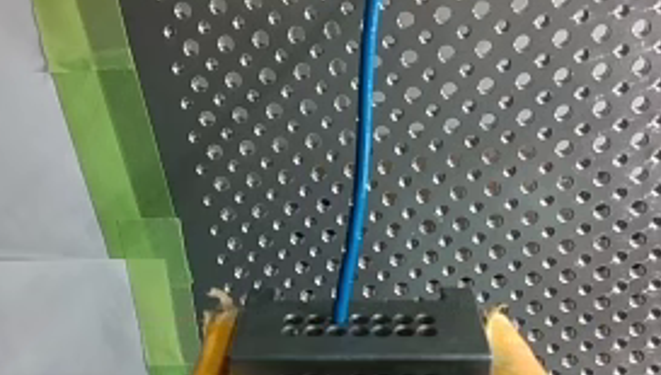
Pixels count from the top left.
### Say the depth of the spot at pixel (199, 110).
43 cm

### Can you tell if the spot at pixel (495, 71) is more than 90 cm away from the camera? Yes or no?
No

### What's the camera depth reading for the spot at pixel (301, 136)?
43 cm

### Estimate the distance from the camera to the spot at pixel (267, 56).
41 cm

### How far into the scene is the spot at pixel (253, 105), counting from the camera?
42 cm

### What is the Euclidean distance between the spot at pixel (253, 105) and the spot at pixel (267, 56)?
3 cm

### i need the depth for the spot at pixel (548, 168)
42 cm

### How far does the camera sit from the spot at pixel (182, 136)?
43 cm

